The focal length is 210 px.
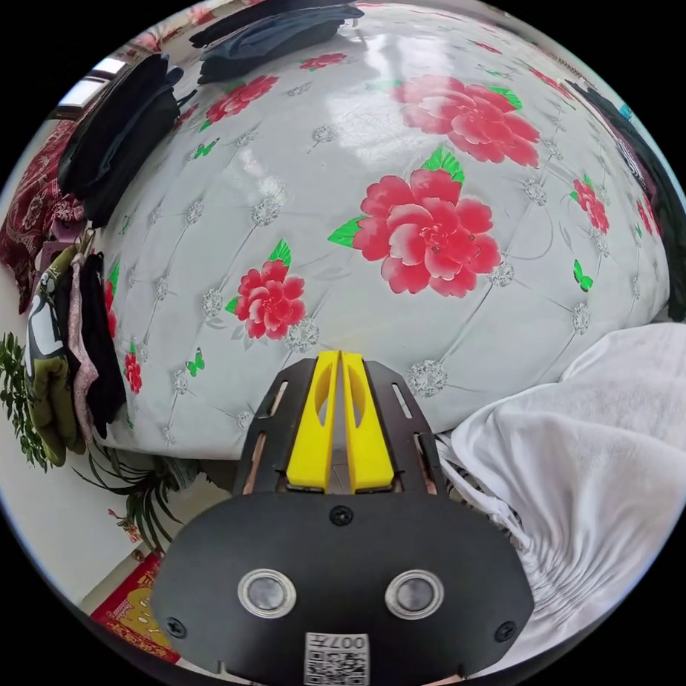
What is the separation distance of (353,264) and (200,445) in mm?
283

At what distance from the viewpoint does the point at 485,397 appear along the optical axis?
5.90 inches

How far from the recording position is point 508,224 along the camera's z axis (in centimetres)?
13.4

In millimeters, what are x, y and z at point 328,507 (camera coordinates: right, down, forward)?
(-4, 44, 45)

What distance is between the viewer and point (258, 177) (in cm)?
17.4

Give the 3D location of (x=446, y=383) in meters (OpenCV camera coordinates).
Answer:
(0.084, 0.032, 0.156)

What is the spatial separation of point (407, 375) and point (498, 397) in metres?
0.087

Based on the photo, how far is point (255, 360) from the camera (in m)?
0.189

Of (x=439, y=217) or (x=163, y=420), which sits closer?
(x=439, y=217)

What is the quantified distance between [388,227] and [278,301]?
0.115 m

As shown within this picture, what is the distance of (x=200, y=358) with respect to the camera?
205mm

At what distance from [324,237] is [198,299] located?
0.155m

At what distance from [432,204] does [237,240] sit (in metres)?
0.188

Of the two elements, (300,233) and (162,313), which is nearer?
(300,233)

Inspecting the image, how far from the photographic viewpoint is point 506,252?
13.8cm

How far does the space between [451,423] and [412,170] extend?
0.227 meters

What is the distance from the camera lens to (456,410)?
0.509 feet

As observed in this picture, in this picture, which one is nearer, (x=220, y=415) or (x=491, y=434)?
(x=491, y=434)

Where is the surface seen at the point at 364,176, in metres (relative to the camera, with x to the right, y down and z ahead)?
(0.019, -0.152, 0.156)

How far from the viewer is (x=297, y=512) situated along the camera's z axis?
1.72 inches

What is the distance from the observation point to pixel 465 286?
0.149m
